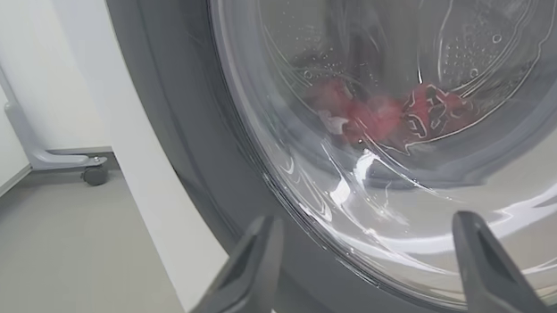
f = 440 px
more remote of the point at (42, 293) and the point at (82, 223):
the point at (82, 223)
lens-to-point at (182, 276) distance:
505 millimetres
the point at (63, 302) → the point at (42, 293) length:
59 millimetres
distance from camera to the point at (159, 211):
463 millimetres
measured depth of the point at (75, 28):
376 millimetres
